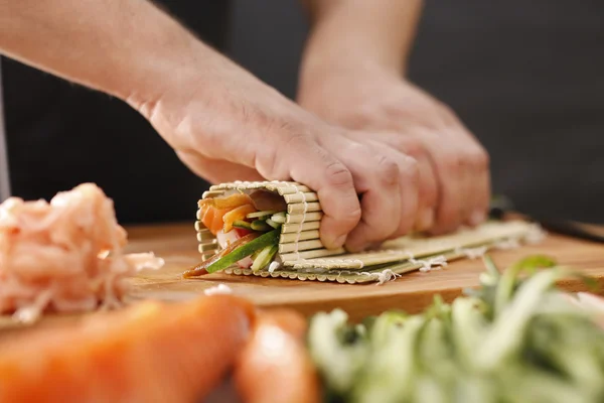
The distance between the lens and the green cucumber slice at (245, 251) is 556mm.
